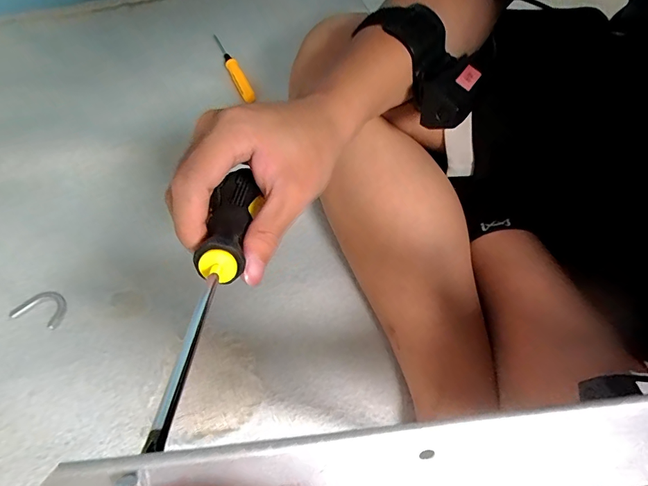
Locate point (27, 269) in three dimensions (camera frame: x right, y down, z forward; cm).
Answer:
(-29.2, 2.6, 38.6)

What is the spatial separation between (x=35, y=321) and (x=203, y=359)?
169 mm

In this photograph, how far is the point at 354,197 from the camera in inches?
13.09

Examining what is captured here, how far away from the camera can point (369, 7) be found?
58.2 cm

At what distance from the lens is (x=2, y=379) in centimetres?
33.7

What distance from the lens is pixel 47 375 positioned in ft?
1.11

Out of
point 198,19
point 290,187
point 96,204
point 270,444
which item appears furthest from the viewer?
point 198,19

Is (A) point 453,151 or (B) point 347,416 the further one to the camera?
(A) point 453,151

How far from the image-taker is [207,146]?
7.38 inches

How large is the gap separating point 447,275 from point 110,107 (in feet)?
1.42

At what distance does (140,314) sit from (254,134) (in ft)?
0.79

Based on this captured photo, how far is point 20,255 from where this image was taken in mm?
391

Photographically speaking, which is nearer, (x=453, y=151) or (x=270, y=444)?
(x=270, y=444)

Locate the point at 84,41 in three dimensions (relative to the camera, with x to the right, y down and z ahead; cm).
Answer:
(-31.5, -26.5, 51.7)

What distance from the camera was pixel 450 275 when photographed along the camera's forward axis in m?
0.31

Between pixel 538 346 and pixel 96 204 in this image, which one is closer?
pixel 538 346

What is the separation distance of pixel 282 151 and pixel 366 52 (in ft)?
0.40

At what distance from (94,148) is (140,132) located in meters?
0.05

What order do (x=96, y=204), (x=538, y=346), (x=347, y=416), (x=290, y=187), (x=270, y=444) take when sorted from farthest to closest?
(x=96, y=204), (x=347, y=416), (x=538, y=346), (x=290, y=187), (x=270, y=444)

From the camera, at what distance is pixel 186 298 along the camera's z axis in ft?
1.22

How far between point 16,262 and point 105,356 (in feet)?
0.48

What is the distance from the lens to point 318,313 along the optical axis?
1.206ft

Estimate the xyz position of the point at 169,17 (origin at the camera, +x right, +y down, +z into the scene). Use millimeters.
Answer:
(-212, -310, 538)
